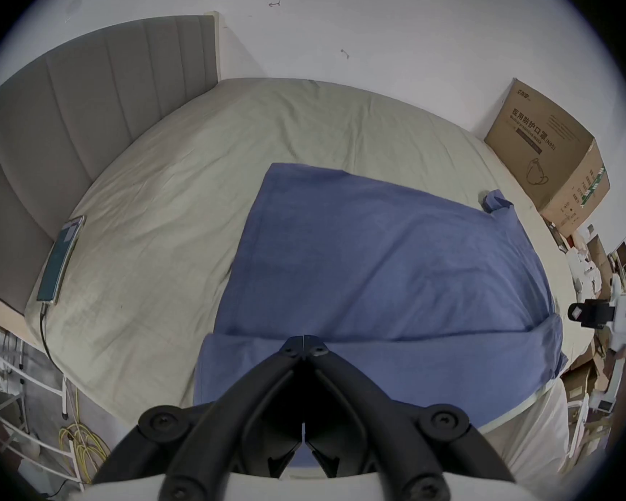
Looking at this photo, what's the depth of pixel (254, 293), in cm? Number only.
19.6
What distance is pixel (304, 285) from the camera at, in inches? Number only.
8.2
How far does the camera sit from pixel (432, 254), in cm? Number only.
26.4
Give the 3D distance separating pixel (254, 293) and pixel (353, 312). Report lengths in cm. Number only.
10.2
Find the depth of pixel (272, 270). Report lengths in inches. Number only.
8.4
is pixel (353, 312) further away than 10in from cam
No
